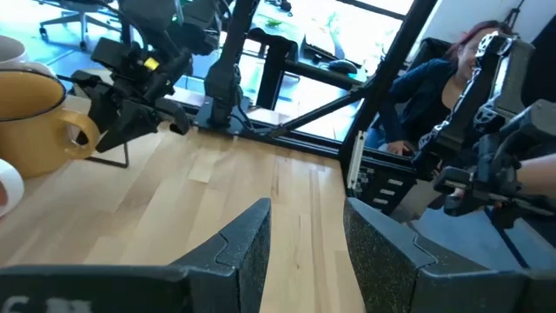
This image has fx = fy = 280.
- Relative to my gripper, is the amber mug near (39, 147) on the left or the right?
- Left
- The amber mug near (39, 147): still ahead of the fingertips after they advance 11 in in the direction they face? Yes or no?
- No
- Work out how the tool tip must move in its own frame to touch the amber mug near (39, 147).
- 11.9 in left; 1.8 in down; 8.8 in forward
